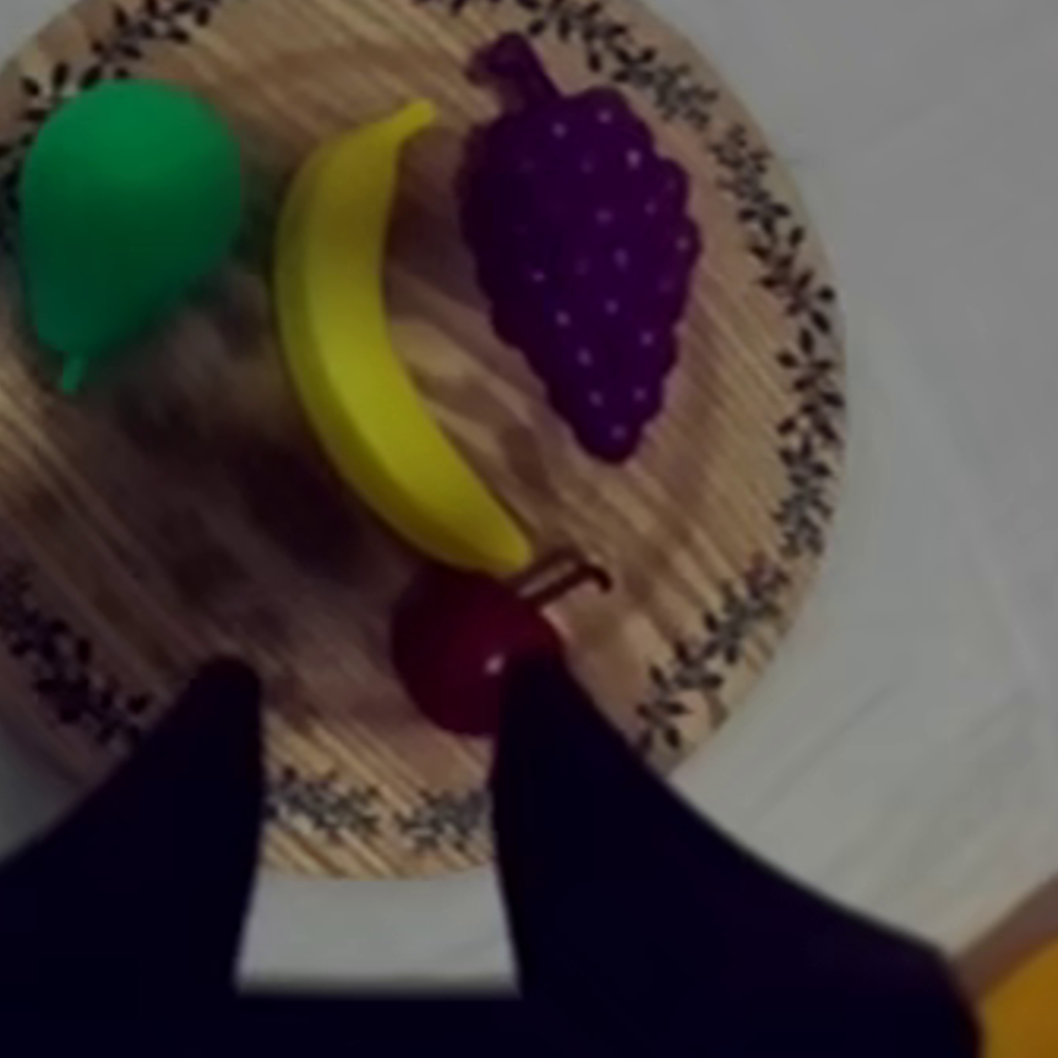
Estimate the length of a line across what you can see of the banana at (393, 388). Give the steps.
Actual span ≈ 12.4 cm
Edges: (338, 138), (430, 554)
Span in pixels = √((430 - 338)² + (554 - 138)²) = 426 px
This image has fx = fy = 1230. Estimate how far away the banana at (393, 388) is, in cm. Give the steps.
Distance = focal length · actual span / span in pixels = 1230 · 12.4 / 426 = 35.8 cm
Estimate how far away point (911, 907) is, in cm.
40.9
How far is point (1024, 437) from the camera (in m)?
0.42
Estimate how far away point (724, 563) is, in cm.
38.6
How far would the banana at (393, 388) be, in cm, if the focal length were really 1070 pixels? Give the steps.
Distance = focal length · actual span / span in pixels = 1070 · 12.4 / 426 = 31.1 cm
